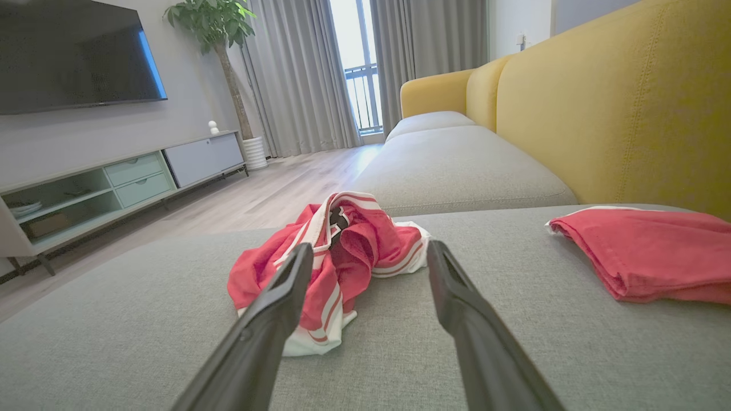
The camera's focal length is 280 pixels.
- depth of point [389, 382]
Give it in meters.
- ~0.205 meters.
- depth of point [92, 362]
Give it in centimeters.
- ~27.5 centimeters.
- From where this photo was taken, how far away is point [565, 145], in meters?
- ~0.680 meters.
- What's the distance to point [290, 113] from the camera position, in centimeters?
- ~383.4 centimeters.
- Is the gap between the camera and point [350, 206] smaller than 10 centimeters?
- No.
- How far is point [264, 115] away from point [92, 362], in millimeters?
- ~4161 millimeters.
